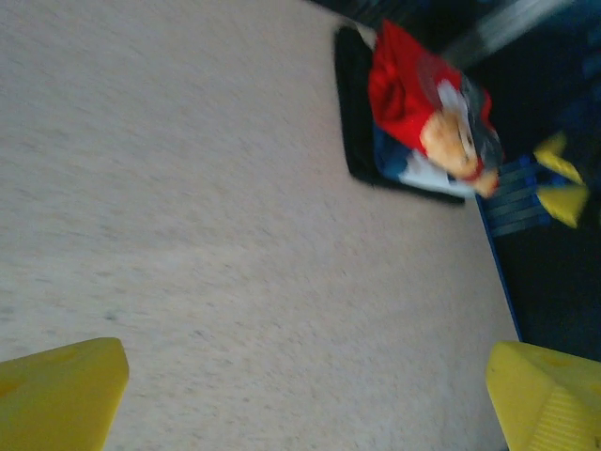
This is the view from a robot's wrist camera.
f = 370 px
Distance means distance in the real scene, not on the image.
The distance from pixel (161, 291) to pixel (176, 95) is 20 cm.
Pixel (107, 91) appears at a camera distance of 33 cm.
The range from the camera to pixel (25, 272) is 26 cm.
